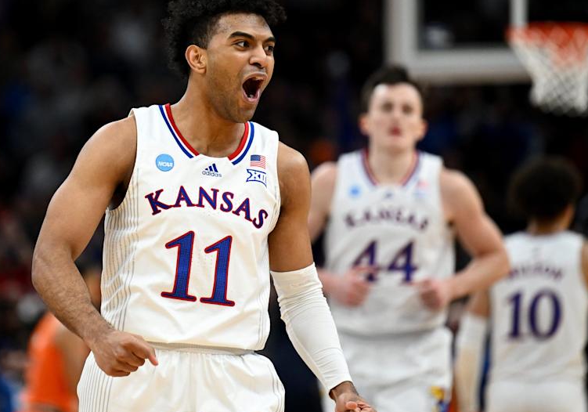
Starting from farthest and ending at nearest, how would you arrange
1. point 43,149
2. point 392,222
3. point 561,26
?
point 43,149
point 561,26
point 392,222

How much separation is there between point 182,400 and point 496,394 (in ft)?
25.3

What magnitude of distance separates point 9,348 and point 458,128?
18.1 feet

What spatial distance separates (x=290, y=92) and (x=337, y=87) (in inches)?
24.6

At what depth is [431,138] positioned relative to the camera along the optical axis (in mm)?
26776

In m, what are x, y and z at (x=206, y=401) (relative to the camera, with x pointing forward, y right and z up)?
(8.63, -0.31, -0.68)

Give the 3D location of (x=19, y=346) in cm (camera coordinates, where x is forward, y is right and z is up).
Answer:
(2451, -271, -139)

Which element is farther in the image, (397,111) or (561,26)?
(561,26)

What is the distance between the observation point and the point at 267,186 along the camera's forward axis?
9.21 meters

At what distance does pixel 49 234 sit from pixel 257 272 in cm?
96

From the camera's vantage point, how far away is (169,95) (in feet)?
99.6

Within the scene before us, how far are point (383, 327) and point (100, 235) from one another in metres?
13.3

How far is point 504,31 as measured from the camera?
19.9 meters

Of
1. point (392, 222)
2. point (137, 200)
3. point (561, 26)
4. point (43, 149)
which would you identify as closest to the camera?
point (137, 200)

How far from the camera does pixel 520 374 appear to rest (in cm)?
1594

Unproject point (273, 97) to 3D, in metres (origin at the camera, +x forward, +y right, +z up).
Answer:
(29.74, -0.24, 1.30)

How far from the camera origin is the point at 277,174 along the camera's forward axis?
369 inches

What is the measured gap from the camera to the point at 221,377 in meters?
8.70

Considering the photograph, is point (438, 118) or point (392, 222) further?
point (438, 118)

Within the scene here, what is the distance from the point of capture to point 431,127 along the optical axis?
88.5 ft

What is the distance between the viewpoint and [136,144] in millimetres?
8933

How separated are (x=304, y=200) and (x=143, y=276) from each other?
38.3 inches

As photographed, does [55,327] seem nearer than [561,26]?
Yes
